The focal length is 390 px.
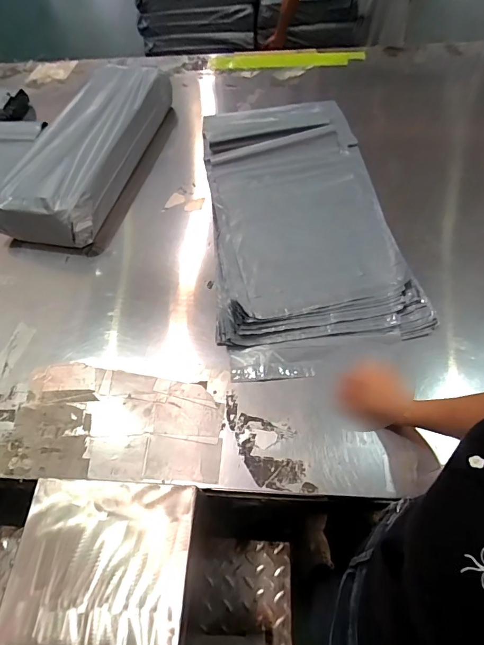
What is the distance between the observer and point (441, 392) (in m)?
0.69

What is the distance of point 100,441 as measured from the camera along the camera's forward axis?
67.0 centimetres

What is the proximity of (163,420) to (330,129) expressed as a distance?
931 millimetres

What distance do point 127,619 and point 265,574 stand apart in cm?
40.2

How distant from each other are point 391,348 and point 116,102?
102.5 cm

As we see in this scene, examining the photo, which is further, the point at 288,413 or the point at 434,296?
the point at 434,296

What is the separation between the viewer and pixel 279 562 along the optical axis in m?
0.81

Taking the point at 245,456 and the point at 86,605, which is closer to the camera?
the point at 86,605

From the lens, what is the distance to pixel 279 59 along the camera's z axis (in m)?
1.54

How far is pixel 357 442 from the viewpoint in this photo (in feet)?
2.12

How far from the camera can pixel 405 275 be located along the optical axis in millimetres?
803

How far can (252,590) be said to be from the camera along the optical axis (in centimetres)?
78.7

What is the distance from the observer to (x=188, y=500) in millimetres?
546

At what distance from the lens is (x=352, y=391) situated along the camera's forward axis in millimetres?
694

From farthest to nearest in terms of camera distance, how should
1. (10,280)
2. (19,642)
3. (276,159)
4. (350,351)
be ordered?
(276,159), (10,280), (350,351), (19,642)

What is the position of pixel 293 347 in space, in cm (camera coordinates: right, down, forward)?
(9.8, 4.8, 74.2)

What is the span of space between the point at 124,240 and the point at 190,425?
1.725ft

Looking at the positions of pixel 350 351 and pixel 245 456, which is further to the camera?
pixel 350 351

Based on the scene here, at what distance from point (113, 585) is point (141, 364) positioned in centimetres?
35.8

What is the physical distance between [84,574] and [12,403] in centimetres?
35.2

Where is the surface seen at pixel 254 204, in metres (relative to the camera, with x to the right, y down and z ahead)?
(0.031, -0.296, 0.974)

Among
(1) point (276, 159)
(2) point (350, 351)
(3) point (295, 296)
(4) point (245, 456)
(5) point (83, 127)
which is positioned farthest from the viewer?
(5) point (83, 127)

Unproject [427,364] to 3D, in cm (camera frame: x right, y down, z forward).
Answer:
(34.0, 7.6, 71.5)
